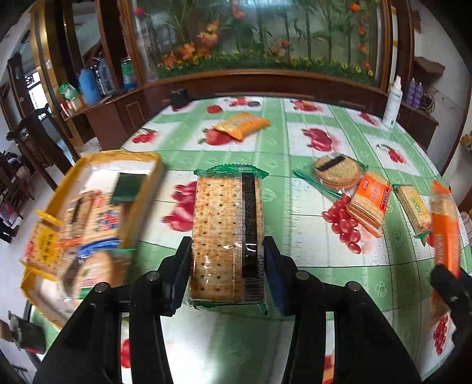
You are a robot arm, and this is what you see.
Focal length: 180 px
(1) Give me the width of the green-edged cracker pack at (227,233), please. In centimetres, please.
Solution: ~4.5cm
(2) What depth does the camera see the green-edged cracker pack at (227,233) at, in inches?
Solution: ~4.4in
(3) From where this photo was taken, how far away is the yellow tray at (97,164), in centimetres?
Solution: ~29.3cm
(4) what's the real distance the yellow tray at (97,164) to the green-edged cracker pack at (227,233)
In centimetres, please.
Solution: ~32.7cm
